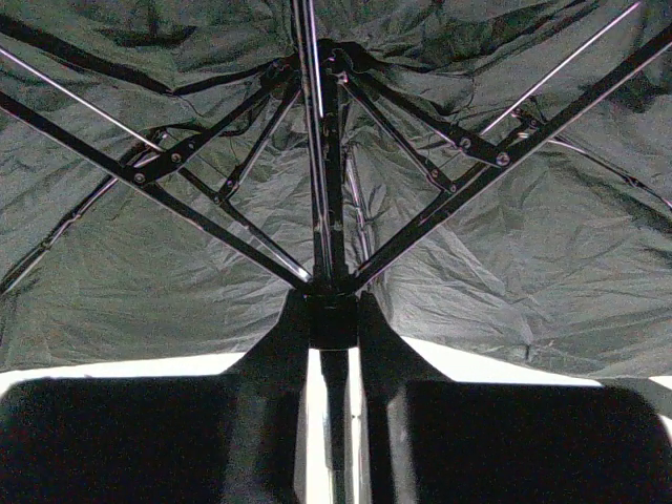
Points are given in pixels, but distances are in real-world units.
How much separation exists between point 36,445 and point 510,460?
36mm

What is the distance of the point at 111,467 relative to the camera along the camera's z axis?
0.031 meters

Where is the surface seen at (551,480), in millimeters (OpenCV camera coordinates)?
(15, 16, 30)

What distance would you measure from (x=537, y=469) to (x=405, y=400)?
11mm

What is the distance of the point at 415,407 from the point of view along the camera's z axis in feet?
0.109

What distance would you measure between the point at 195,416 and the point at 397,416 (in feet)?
0.054

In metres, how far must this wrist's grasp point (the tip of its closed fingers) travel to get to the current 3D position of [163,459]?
0.119

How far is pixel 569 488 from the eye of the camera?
0.029 m

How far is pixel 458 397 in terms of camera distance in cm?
3.4

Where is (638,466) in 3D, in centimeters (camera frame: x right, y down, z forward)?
(2.2, 1.6, 3.0)

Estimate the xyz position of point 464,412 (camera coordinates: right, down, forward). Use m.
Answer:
(0.010, 0.013, 0.033)

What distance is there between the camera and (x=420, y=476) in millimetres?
30

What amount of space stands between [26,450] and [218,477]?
15mm

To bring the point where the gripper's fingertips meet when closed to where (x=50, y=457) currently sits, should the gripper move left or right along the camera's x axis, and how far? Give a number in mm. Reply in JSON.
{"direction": "left", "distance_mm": 21}

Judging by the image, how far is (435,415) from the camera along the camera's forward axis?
1.28 inches

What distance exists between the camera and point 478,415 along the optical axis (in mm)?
32

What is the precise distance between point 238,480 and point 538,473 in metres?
0.023

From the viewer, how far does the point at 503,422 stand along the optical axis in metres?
0.032

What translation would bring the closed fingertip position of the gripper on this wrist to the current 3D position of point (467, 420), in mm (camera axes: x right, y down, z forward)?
(11, -4, -117)

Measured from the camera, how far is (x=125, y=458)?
3.1cm
